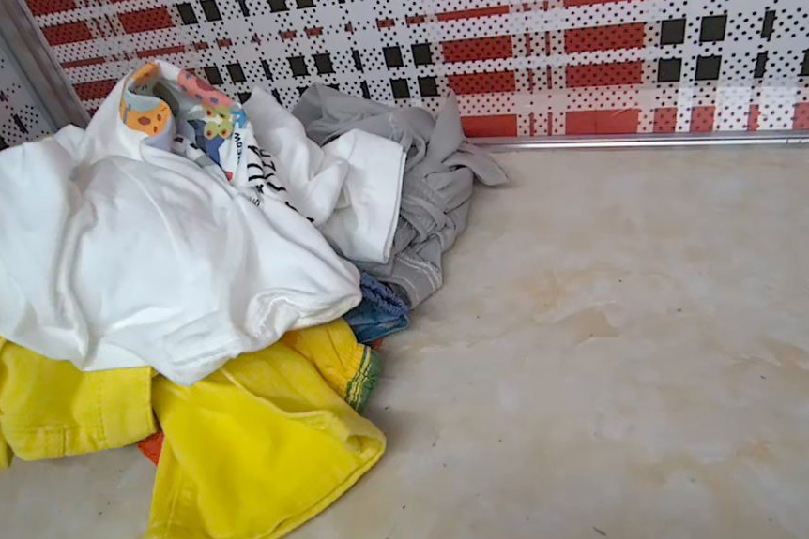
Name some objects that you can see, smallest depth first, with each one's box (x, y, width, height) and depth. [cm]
- white shirt: [243, 89, 163, 174]; 45.1 cm
- gray cloth: [293, 85, 214, 222]; 49.4 cm

